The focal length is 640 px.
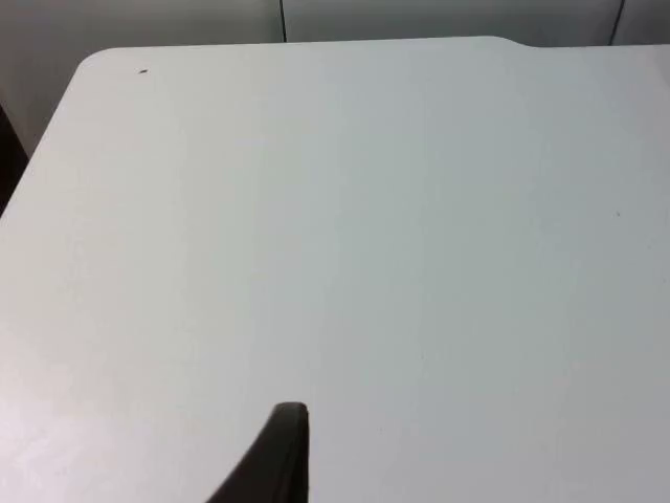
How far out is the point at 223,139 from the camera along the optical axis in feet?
2.119

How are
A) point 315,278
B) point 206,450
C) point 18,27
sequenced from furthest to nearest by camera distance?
point 18,27 > point 315,278 > point 206,450

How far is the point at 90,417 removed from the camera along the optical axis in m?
0.445

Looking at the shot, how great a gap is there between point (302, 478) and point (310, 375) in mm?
378

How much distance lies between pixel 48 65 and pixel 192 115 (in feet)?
1.030

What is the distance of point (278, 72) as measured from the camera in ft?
2.373

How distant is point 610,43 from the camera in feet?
2.631

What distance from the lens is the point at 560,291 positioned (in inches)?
19.78

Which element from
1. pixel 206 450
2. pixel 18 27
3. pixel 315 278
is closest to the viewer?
pixel 206 450

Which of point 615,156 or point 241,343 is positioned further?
point 615,156

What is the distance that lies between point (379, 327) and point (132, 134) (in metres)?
0.345

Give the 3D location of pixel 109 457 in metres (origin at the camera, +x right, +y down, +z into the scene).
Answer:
(-0.151, 0.128, 0.425)

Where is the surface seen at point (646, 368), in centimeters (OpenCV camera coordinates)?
(21.6, 7.4, 45.5)

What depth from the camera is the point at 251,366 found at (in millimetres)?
467

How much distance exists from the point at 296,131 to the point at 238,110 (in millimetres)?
75

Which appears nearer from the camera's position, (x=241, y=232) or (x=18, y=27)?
(x=241, y=232)

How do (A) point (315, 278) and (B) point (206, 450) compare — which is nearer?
(B) point (206, 450)

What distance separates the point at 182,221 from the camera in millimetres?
570

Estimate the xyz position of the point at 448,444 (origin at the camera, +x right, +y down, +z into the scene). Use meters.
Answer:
(0.072, 0.119, 0.424)

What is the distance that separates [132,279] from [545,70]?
48.6cm

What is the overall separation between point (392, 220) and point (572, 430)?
0.226 m

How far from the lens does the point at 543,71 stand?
0.703m

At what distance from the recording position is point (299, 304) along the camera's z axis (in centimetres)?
50.3
